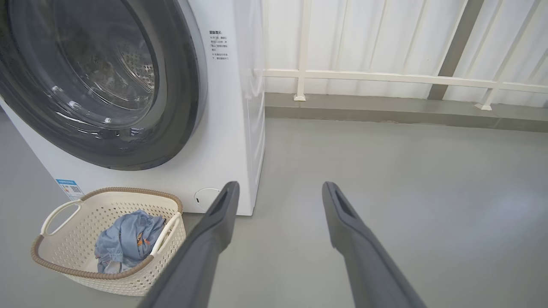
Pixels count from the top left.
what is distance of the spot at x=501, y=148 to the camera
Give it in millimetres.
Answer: 962 mm, roughly.
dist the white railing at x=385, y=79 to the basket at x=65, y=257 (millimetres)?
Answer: Roughly 1426 mm.
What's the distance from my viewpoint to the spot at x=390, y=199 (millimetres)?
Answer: 702 mm or so.
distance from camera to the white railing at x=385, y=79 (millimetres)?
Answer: The camera is 1133 mm from the white railing at x=385, y=79.
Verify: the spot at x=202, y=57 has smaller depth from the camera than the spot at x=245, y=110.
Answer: Yes
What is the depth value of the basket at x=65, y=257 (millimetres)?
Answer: Close to 461 mm.
